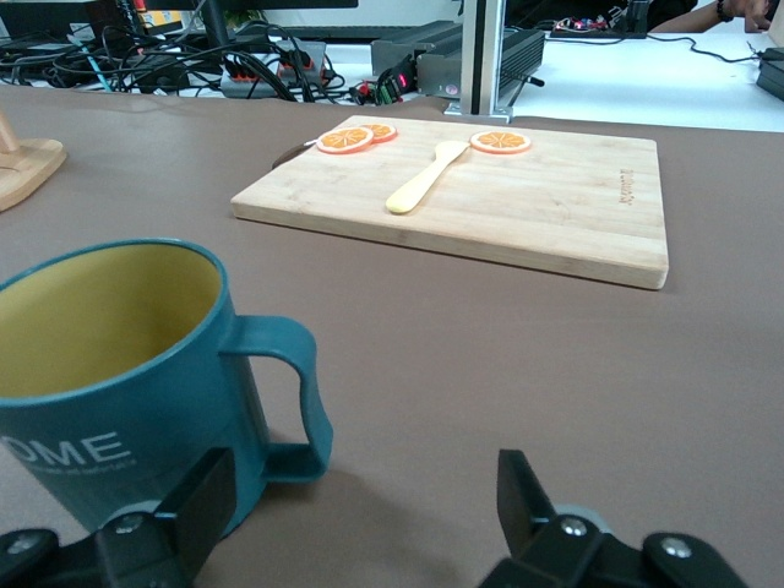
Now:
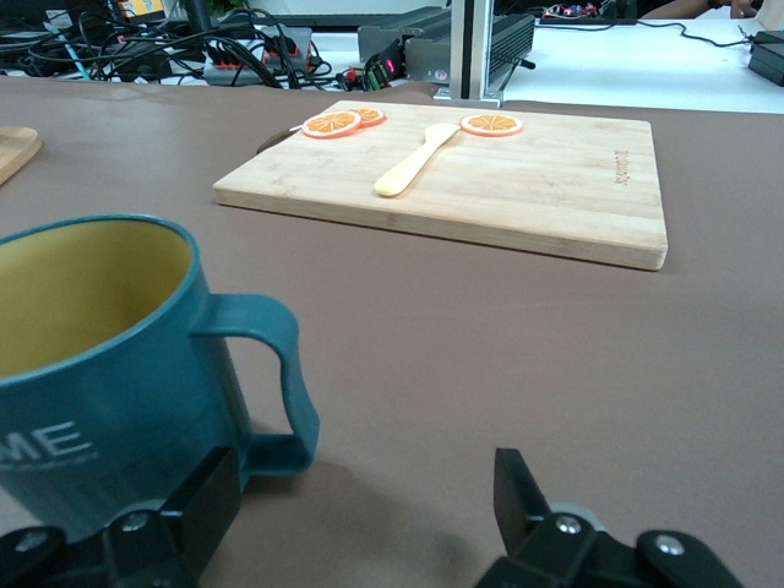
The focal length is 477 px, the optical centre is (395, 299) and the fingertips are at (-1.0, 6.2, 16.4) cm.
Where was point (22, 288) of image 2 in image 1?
[63, 306]
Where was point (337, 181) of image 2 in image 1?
[350, 198]
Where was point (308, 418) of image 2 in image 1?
[323, 429]
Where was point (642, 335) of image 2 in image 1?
[642, 352]
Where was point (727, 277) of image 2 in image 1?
[726, 297]
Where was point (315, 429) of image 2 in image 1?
[329, 439]
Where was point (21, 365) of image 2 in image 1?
[65, 377]
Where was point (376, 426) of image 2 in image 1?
[385, 437]
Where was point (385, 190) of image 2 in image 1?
[396, 207]
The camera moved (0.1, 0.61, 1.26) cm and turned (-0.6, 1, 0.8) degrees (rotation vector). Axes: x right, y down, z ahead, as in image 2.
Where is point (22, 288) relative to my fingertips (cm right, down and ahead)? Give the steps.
Same point in image 1: (63, 306)
Lens distortion: small
With the camera's turn undone = (63, 306) rotated by (0.6, -1, -0.8) degrees = (51, 306)
Parallax in x = 51 - 22 = 29 px
Pixels from centre = 51 - 395 = -344 px
Depth = (focal length · move right - pixels from centre · move ahead) / parallax = (477 · 0.1 - (-344) · 1.26) / 29 = (47.7 - (-433.44)) / 29 = 481.14 / 29 = 16.6 cm
Right of the camera ≈ -13.2 cm
Down from the camera ≈ -0.4 cm
Offset = (right, down, depth) - fingertips = (-13.2, -0.4, 16.6) - (-1.0, 6.2, 16.4) = (-12.2, -6.6, 0.2) cm
If I closed now, would that point be between the fingertips? no
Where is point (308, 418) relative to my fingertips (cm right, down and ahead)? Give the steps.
Same point in image 1: (323, 429)
Lens distortion: small
With the camera's turn undone = (323, 429) rotated by (0.6, -1, -0.8) degrees = (316, 425)
Parallax in x = 316 - 308 = 8 px, too small to triangulate
Depth ≈ 17.2 cm
Right of the camera = (x - centre x) · depth / focal length = (308 - 395) · 17.2 / 477 = -3.1 cm
Down from the camera = (y - centre y) · depth / focal length = (418 - 299) · 17.2 / 477 = 4.3 cm
Offset = (right, down, depth) - fingertips = (-3.1, 4.3, 17.2) - (-1.0, 6.2, 16.4) = (-2.1, -1.9, 0.8) cm
If I closed now, would that point be between the fingertips? no
